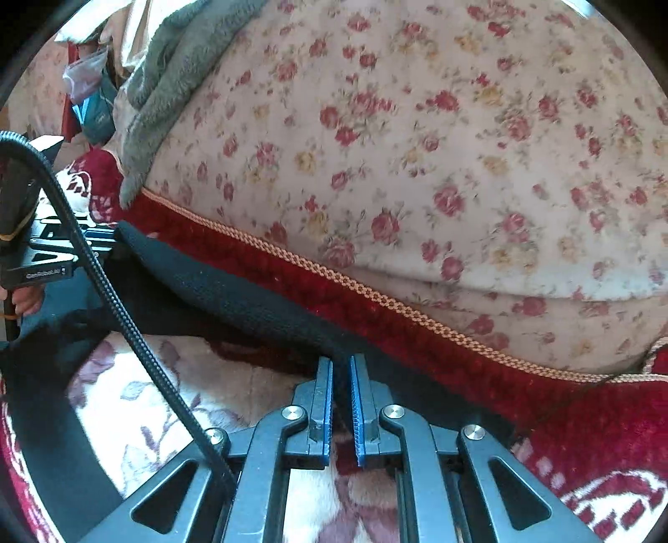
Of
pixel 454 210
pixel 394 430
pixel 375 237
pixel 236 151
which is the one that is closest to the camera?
pixel 394 430

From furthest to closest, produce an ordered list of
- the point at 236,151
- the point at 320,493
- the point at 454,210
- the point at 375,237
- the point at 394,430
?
the point at 236,151 → the point at 375,237 → the point at 454,210 → the point at 320,493 → the point at 394,430

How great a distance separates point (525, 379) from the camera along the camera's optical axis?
0.191m

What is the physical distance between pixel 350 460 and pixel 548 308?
0.674 ft

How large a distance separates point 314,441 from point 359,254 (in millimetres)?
185

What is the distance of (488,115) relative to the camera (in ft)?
0.547

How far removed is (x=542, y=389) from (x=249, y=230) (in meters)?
0.364

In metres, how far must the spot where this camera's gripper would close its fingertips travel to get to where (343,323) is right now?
0.107

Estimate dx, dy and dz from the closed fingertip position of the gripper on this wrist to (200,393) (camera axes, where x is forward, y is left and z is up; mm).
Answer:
(33, 102, -36)

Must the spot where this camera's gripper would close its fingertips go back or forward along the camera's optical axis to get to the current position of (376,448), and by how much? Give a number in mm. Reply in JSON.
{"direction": "back", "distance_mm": 61}

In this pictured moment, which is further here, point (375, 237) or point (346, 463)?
point (375, 237)

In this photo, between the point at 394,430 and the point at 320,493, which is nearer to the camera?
the point at 394,430

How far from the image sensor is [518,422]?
17.0 centimetres

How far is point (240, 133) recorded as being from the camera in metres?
0.256

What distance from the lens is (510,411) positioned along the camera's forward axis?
0.584 ft

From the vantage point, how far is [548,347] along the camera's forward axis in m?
0.179

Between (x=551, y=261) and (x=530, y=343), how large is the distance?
78mm

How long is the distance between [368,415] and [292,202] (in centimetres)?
22.2

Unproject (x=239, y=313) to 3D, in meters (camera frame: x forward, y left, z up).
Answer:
(0.136, 0.054, -0.010)

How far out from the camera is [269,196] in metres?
0.257

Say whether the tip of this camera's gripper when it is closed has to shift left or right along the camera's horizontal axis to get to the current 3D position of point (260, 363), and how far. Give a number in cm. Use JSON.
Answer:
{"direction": "left", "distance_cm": 6.0}

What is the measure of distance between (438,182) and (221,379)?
239 millimetres

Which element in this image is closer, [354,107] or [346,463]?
[346,463]

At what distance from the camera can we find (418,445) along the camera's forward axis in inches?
2.52

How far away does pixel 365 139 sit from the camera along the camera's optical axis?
0.686 feet

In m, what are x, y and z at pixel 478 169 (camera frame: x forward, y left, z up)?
(0.181, -0.125, 0.111)

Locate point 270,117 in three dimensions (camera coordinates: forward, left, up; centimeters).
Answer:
(23.7, 7.6, 20.5)
